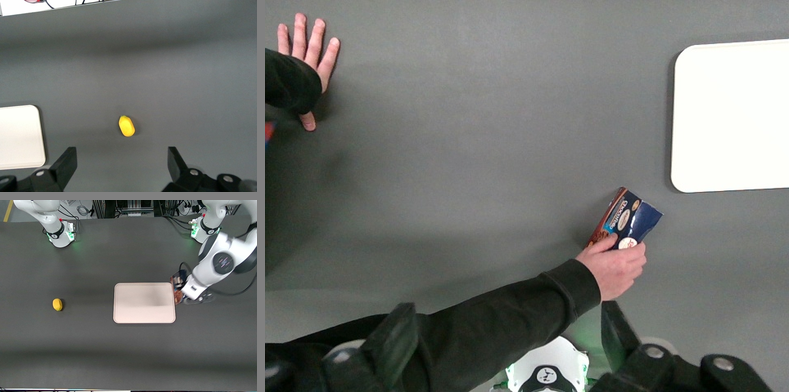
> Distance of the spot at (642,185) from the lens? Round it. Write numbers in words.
Fifty-seven centimetres
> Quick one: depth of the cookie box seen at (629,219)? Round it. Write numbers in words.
Fifty-two centimetres
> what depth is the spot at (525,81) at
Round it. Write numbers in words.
Fifty-two centimetres
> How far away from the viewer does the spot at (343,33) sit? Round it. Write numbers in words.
Fifty centimetres
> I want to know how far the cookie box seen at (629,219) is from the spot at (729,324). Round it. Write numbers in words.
Thirty-six centimetres
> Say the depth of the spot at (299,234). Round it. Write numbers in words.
Fifty-nine centimetres
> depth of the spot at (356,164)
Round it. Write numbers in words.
Fifty-six centimetres
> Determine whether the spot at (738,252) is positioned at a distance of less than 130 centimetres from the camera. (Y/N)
Y
